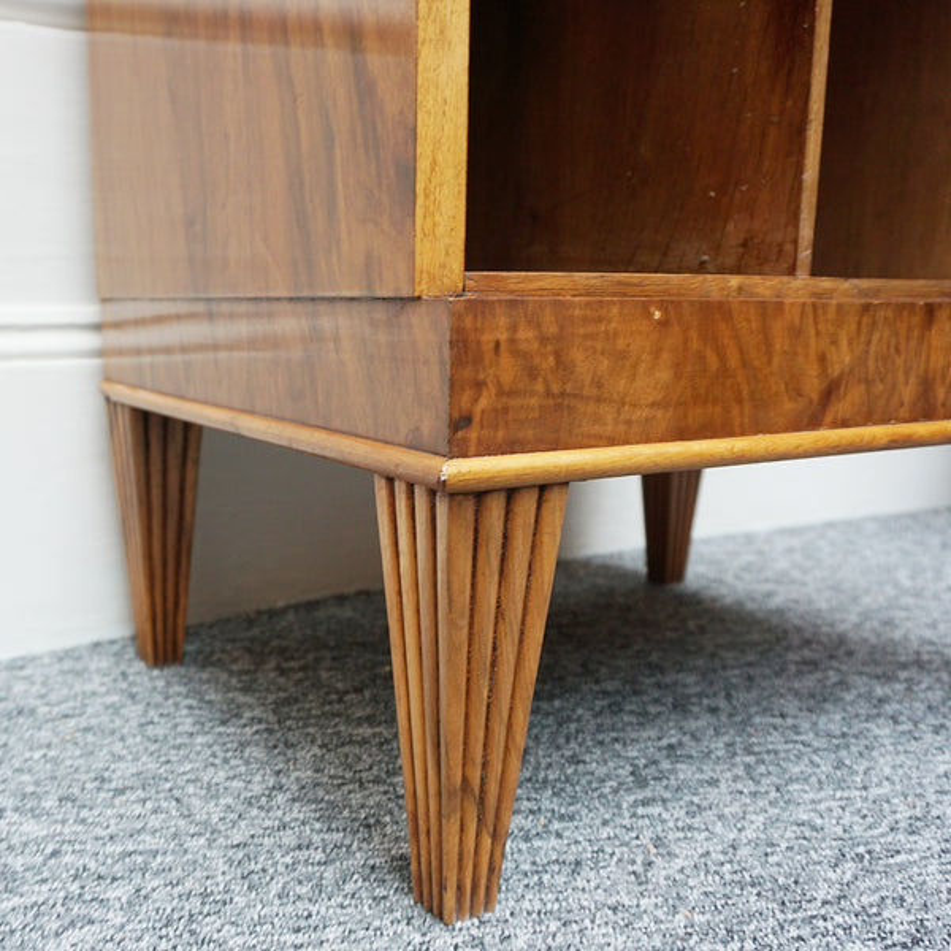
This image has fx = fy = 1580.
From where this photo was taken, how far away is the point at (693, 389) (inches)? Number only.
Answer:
28.5
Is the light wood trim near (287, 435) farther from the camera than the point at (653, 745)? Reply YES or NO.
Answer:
NO.
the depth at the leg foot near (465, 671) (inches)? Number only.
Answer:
27.8
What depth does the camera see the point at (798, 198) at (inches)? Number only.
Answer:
30.8
